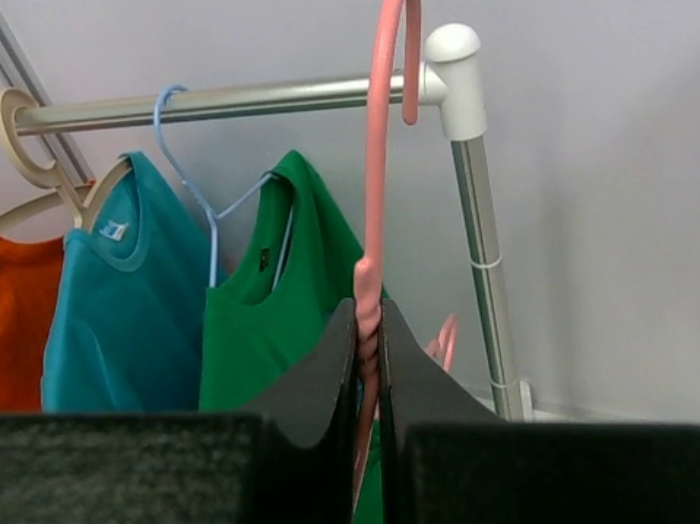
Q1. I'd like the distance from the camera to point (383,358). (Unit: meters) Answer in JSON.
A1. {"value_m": 0.104}

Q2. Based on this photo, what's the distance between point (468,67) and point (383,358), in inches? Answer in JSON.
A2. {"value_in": 9.7}

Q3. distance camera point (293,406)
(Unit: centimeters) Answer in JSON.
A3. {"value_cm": 8.1}

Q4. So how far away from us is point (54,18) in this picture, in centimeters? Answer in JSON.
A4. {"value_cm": 68.5}

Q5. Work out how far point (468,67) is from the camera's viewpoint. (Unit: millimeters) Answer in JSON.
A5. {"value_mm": 308}

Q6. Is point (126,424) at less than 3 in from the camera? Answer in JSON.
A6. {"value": true}

